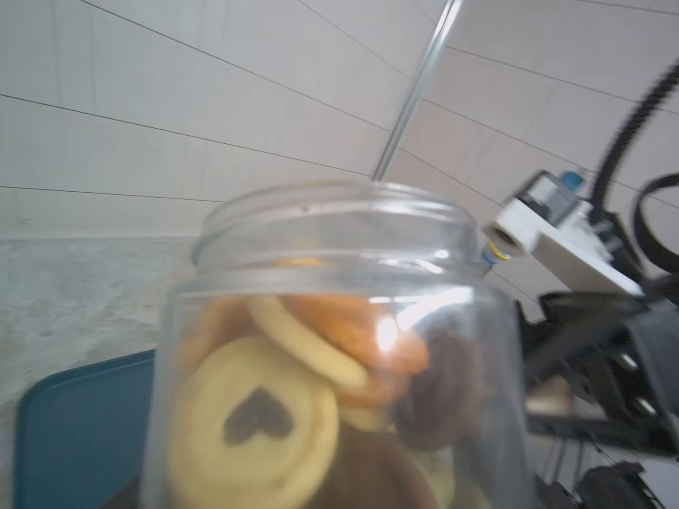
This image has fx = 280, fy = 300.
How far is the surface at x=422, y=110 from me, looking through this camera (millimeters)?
Roughly 824 mm.
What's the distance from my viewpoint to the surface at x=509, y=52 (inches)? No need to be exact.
Roughly 27 in.
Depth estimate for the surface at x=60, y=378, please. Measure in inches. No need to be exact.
Roughly 12 in.
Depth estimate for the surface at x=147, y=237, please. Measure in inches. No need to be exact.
Roughly 21 in.
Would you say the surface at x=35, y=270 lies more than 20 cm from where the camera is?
Yes.
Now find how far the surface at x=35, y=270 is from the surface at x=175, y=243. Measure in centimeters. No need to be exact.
Roughly 20 cm.
